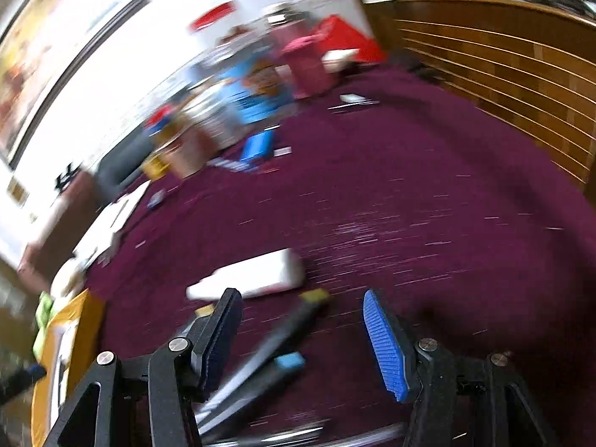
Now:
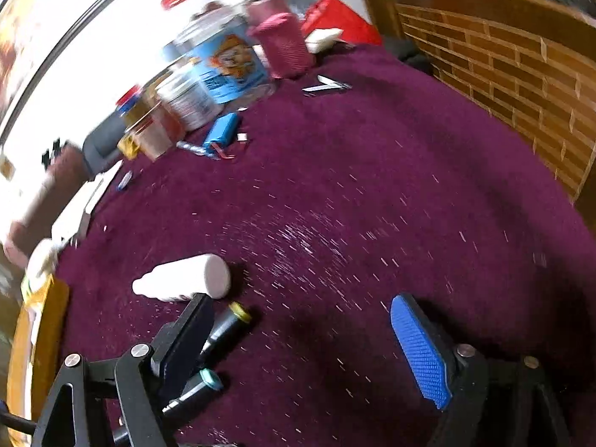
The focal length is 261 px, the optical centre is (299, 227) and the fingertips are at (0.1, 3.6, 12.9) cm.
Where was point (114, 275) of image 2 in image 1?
[157, 286]
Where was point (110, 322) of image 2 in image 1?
[158, 331]
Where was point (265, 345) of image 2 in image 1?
[337, 328]
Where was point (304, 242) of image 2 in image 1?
[359, 237]
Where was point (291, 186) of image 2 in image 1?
[337, 192]
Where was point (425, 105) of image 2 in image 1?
[444, 116]
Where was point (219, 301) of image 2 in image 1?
[290, 291]
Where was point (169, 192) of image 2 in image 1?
[211, 206]
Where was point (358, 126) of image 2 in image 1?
[390, 137]
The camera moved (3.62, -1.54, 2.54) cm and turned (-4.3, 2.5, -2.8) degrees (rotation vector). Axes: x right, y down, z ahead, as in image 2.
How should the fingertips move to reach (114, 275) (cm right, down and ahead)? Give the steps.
In image 1: (157, 286)
Lens distortion: too large to triangulate
Estimated depth ≈ 26.0 cm
Right of the camera ≈ -23.1 cm
Down from the camera ≈ 5.9 cm
From the fingertips = (right, down, depth) - fingertips = (-23.1, 5.9, 26.0) - (0.1, 3.6, 12.9) = (-23.2, 2.3, 13.1) cm
Between the fingers? no
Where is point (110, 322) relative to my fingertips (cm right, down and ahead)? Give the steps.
In image 1: (158, 331)
Lens distortion: too large to triangulate
Estimated depth ≈ 21.2 cm
Right of the camera ≈ -20.3 cm
Down from the camera ≈ 10.2 cm
From the fingertips = (right, down, depth) - fingertips = (-20.3, 10.2, 21.2) - (0.1, 3.6, 12.9) = (-20.4, 6.6, 8.3) cm
Between the fingers? no
